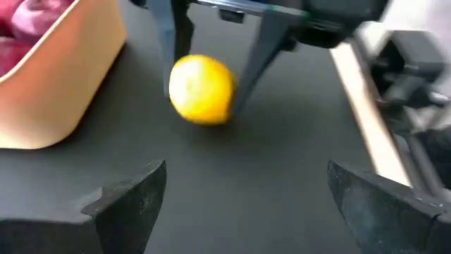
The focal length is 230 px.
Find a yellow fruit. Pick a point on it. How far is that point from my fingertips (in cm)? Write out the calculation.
Where the fingertips would meet: pixel (248, 169), depth ~ 11.0 cm
Yellow fruit: pixel (201, 82), depth ~ 15.1 cm
Ahead = object depth - fingertip depth = 15.1 - 11.0 = 4.1 cm
Right of the fingertips ~ -2.7 cm
Down from the fingertips ~ -5.0 cm
Total distance = sqrt(ahead**2 + right**2 + down**2) = sqrt(4.1**2 + (-2.7)**2 + (-5.0)**2) = 7.0 cm
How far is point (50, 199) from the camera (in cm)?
17.8
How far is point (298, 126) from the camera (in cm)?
20.7
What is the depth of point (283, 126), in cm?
20.8
